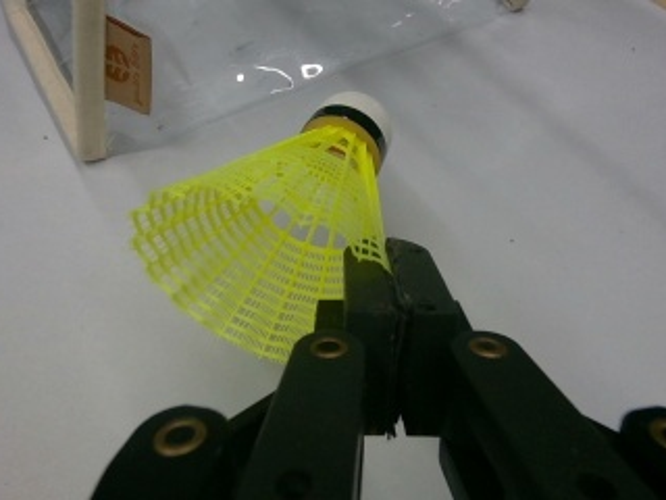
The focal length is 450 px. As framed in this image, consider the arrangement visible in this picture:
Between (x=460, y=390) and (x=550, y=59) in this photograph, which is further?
(x=550, y=59)

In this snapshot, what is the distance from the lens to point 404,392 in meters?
0.079

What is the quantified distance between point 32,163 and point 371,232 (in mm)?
162

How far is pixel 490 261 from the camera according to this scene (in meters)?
0.169

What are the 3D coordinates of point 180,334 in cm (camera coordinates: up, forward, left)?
(-2.8, 15.3, 5.1)

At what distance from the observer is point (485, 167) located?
0.193 metres

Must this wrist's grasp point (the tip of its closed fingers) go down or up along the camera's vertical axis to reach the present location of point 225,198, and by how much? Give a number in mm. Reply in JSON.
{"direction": "up", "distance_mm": 19}

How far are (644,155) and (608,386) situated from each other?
0.114 metres

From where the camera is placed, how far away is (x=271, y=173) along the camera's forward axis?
0.107m

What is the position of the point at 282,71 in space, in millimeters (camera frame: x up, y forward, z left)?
(88, 223, 25)

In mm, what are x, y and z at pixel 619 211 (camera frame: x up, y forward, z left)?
(16, 182, -118)

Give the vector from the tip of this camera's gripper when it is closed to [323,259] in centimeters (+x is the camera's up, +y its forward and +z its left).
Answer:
(0.4, 0.2, 1.4)

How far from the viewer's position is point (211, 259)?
0.361 feet

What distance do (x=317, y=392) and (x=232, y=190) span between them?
0.056 m

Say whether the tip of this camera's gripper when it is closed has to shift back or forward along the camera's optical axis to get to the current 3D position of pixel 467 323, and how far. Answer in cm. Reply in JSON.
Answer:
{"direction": "back", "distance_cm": 3.3}

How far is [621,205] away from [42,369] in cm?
22.3

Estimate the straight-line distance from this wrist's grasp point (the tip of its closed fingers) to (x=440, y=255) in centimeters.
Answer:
6.5

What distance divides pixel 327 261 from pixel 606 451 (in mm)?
74

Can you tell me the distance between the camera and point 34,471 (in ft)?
0.428

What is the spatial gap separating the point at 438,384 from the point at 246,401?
0.082 metres

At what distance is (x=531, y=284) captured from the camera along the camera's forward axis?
0.164 m

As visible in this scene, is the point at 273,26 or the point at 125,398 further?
the point at 273,26

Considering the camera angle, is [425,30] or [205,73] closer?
[205,73]

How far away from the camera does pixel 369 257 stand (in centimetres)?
9.7

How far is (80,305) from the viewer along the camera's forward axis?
0.516 ft

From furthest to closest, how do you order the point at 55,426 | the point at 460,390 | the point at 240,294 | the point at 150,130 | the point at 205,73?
the point at 205,73, the point at 150,130, the point at 55,426, the point at 240,294, the point at 460,390

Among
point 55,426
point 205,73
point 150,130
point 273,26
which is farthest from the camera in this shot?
point 273,26
